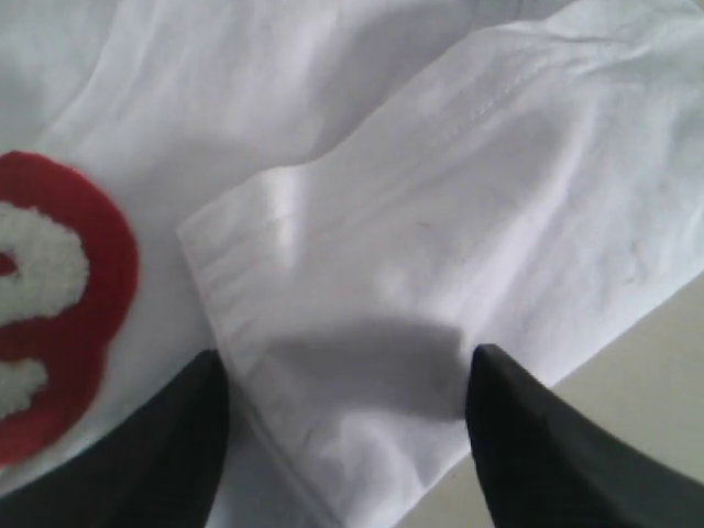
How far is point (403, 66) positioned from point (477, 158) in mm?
36

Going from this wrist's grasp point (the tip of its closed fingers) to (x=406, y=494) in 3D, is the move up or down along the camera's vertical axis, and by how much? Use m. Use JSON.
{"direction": "down", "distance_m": 0.026}

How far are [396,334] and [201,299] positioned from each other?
0.046 m

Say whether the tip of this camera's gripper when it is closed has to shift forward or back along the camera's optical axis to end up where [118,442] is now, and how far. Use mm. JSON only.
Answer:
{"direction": "back", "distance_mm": 43}

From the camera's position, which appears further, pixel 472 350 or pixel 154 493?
pixel 472 350

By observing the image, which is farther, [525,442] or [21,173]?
[21,173]

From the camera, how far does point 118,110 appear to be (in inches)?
5.50

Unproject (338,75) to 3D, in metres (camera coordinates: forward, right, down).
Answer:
(0.151, -0.003, -0.046)

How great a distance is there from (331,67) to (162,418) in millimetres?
103

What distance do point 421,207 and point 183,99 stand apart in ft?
0.224

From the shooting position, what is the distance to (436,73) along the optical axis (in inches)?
5.80

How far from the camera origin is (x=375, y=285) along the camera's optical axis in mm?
126

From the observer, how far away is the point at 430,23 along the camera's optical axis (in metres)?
0.156

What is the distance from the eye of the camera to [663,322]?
15.6 centimetres

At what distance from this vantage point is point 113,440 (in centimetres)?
7.8

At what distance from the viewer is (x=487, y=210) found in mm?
134

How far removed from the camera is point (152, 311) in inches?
5.24

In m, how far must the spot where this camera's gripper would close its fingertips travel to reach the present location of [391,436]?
0.016

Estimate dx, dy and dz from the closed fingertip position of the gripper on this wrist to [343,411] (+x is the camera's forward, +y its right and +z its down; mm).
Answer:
(1, -1, 6)

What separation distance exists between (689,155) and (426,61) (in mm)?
78

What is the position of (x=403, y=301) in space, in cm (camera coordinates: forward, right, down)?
(12.6, 1.2, 1.4)

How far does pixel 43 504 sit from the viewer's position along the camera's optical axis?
62mm

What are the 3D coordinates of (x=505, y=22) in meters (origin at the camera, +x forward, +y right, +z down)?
(0.157, 0.045, -0.063)

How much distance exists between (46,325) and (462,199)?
4.01 inches

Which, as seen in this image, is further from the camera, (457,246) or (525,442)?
(457,246)
